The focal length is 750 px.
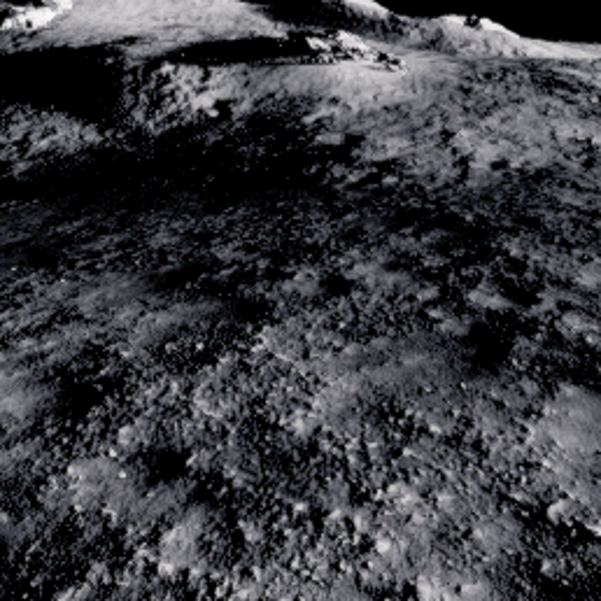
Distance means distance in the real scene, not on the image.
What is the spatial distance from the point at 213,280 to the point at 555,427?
492 centimetres

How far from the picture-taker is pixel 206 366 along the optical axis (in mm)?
6015

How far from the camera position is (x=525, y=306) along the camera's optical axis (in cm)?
692

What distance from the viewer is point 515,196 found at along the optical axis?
12.7 metres

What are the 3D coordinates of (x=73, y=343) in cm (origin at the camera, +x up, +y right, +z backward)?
(-34, -189, -680)

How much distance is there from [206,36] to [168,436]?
50869mm

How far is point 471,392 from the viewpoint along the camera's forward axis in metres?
5.14

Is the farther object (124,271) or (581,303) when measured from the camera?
(124,271)

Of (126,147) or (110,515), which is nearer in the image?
(110,515)

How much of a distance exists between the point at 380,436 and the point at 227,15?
65.2 meters

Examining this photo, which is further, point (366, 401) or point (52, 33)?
point (52, 33)

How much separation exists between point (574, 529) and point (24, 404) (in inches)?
149

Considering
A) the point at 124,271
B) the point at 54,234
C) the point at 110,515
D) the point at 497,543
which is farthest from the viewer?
the point at 54,234

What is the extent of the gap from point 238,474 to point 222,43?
127 ft

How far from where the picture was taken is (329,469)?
4.29m

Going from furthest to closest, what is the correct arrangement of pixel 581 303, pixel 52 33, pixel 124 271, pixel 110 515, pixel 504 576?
1. pixel 52 33
2. pixel 124 271
3. pixel 581 303
4. pixel 110 515
5. pixel 504 576

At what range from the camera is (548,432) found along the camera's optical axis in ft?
14.8

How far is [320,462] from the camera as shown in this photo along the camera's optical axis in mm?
4375

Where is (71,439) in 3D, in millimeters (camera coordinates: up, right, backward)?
(-835, -1375, -4956)

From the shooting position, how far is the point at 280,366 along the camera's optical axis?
5898 millimetres

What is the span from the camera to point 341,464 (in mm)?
4327

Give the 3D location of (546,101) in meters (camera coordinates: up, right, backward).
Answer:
(7.80, 9.64, -27.55)

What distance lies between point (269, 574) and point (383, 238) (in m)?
7.28
